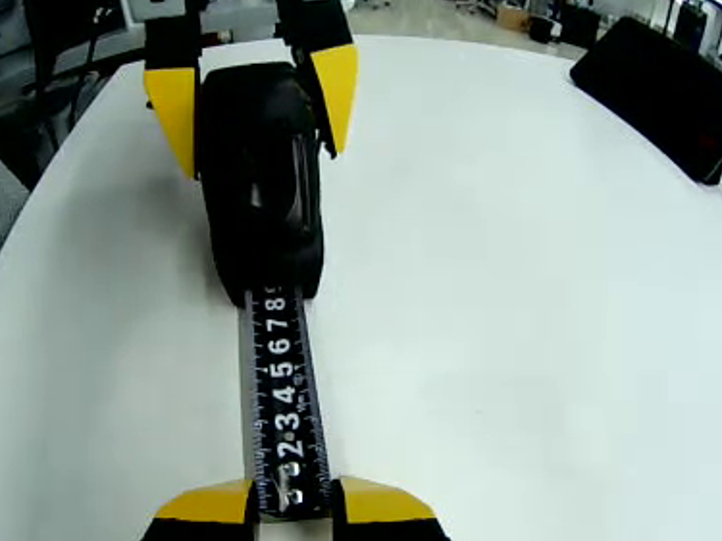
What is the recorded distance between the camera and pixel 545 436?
140mm

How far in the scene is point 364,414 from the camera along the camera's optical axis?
0.141 meters

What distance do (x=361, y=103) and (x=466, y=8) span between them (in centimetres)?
475.1

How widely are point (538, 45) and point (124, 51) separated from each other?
3842 mm

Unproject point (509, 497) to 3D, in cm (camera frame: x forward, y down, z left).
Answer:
(12.3, 7.8, -5.7)

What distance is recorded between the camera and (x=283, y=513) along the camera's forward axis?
0.104 m

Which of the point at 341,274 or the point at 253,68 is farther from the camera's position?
the point at 341,274

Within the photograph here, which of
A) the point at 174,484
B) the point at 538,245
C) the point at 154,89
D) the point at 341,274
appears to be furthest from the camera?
the point at 538,245

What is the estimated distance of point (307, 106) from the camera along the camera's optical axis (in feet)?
0.463

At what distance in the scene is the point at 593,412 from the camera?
148 millimetres

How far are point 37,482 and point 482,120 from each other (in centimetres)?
36.9

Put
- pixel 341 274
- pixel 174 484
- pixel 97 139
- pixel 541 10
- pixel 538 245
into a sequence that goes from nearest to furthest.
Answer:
pixel 174 484 → pixel 341 274 → pixel 538 245 → pixel 97 139 → pixel 541 10

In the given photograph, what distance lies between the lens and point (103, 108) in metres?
0.309

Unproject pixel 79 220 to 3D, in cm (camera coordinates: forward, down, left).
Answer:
(19.9, -3.2, 16.4)

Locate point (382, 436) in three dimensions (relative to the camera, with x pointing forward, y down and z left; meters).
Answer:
(0.136, 0.058, -0.009)

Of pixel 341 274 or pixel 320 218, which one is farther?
pixel 341 274

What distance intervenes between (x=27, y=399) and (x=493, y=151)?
317 mm

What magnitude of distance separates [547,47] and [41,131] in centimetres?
414.5

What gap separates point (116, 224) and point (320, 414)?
160 millimetres

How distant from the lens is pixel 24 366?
132 mm

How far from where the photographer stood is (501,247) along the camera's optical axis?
0.209 meters

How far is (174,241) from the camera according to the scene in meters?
0.192

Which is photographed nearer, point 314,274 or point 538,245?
point 314,274
